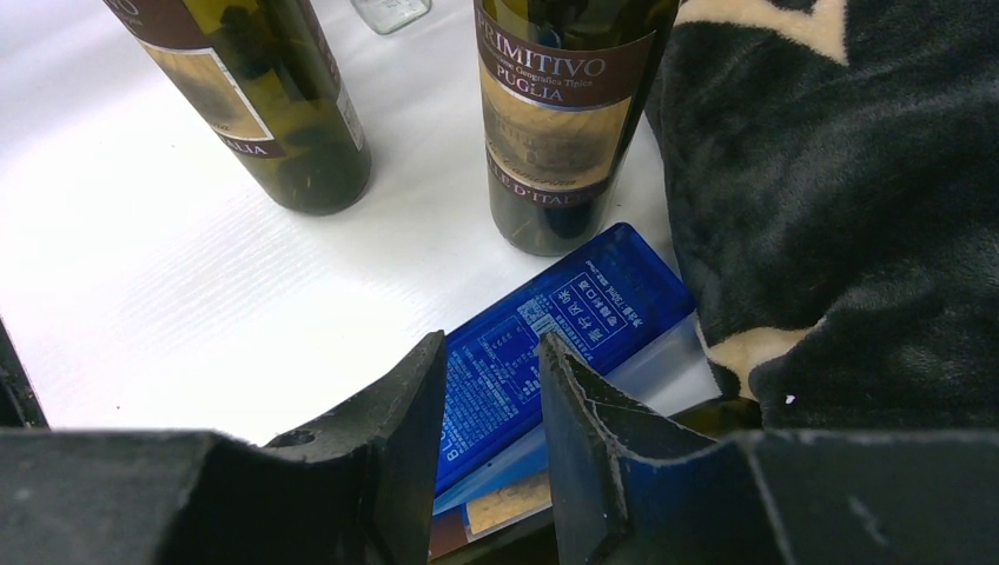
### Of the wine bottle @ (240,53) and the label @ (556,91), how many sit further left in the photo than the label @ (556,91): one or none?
one

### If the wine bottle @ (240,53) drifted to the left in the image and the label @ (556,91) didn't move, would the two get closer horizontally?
no

